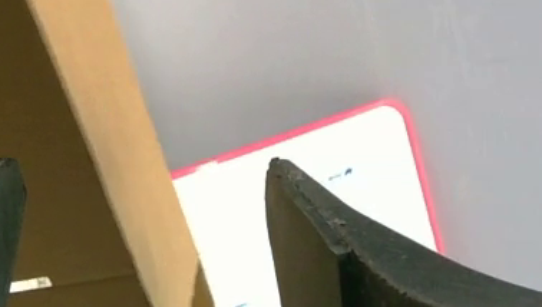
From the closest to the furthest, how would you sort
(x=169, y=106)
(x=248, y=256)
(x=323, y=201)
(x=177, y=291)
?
(x=323, y=201)
(x=177, y=291)
(x=248, y=256)
(x=169, y=106)

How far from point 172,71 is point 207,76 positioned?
0.036 meters

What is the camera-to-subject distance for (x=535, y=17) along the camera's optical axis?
0.529 m

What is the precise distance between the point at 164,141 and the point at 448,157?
0.877 feet

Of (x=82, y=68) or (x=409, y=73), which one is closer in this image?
(x=82, y=68)

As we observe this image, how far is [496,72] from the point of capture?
0.551 metres

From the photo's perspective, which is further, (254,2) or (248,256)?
(254,2)

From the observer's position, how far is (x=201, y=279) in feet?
0.704

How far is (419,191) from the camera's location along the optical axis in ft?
1.908

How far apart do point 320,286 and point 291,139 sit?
423 millimetres

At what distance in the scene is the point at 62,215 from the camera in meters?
0.204

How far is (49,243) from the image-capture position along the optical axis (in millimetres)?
209

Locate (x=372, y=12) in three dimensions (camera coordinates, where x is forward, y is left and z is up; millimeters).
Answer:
(555, -86, 124)

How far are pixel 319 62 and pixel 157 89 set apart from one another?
163mm

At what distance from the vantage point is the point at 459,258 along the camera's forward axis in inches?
24.08

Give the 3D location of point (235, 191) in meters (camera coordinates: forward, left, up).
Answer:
(0.499, 0.029, -0.029)

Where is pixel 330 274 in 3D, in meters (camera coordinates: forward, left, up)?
(0.094, -0.008, -0.017)

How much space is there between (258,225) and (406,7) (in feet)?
0.737

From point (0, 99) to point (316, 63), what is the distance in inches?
16.12

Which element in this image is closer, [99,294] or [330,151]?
[99,294]

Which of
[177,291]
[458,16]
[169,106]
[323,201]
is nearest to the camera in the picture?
[323,201]

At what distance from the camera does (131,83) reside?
0.190 meters

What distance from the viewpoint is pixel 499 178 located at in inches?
22.86
